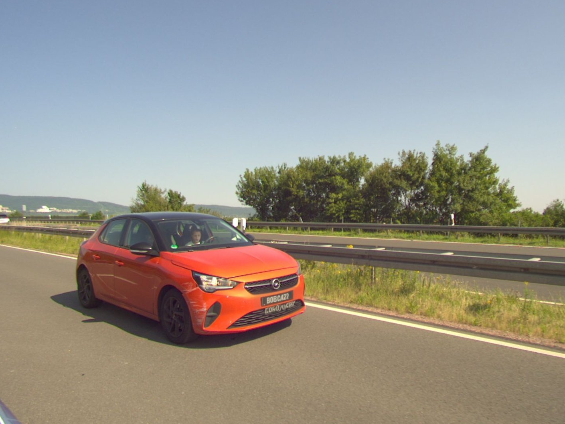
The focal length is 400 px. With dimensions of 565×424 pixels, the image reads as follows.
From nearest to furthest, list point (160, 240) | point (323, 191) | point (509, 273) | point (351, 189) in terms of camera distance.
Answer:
point (509, 273), point (160, 240), point (351, 189), point (323, 191)

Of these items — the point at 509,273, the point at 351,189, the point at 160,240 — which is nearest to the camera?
the point at 509,273

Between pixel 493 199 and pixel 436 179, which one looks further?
pixel 436 179

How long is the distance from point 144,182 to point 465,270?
47508 mm

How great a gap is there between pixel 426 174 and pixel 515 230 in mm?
9305

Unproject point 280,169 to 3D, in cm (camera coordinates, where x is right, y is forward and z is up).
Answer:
(-13, 3485, 365)

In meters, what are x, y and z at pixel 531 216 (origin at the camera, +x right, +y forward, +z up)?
(13.32, 20.60, -0.23)

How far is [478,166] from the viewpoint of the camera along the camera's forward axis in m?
24.8

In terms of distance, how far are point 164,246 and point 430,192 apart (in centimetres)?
2196

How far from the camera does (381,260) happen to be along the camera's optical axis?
22.5 ft

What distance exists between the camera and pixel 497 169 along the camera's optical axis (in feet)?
76.7

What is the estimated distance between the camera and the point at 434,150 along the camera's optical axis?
2628 centimetres

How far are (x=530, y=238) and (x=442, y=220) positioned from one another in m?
8.02

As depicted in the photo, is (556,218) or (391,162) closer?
(556,218)

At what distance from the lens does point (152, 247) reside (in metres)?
6.13

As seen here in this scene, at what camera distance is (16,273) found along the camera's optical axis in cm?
1022

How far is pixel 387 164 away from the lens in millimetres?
28410

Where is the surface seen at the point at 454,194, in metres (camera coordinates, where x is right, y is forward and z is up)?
(10.64, 24.15, 1.05)

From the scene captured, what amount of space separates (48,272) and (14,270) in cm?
156

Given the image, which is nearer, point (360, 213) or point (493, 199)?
point (493, 199)

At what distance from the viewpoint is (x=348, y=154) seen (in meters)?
29.9

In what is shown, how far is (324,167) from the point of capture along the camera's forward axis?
1166 inches

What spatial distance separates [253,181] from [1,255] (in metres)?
23.4
